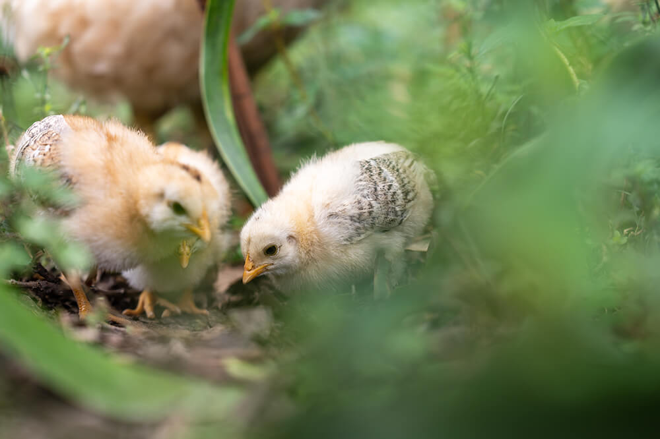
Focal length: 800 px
How much depth separates the spot at (640,93) from the spot at (134,250)? Answer in centimetres. Format: JSON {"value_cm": 7.9}
At what distance from the camera does the small green leaf at (284,20) appear? Answer in centimetres. Format: JSON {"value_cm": 45.0}
distance camera the spot at (396,242)
Answer in centimetres. Format: JSON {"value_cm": 35.6}
What's the camera's distance to the spot at (401,274)? Answer in centimetres. Format: JSON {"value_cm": 34.6}
How far is the small green leaf at (284,20) located from the spot at (396,242)? Answer in centimetres. Format: JSON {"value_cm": 16.3}
